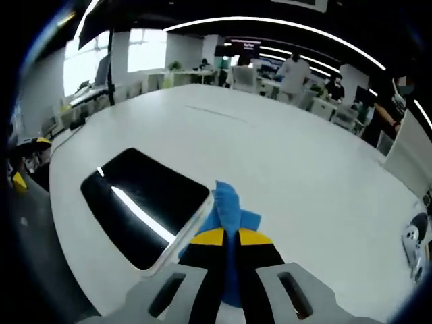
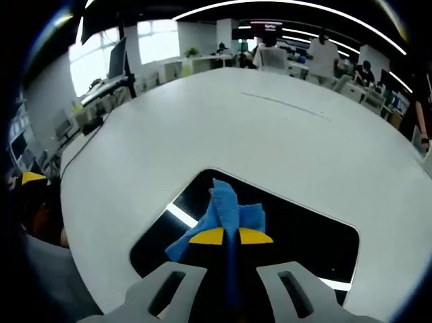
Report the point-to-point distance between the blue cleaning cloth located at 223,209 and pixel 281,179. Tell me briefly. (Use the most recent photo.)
Looks like 9.9 centimetres.
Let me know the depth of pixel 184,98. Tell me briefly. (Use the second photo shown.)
Estimated at 41.4 centimetres.
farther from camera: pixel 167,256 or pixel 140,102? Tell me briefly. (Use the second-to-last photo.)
That would be pixel 140,102.
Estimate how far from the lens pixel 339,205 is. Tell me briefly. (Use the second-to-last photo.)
About 21.5 centimetres.
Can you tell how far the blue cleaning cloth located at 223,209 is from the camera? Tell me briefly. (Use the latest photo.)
Around 11.8 centimetres.
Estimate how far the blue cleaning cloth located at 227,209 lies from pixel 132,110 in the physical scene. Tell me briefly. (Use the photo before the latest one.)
Best guess: 62.2 centimetres.
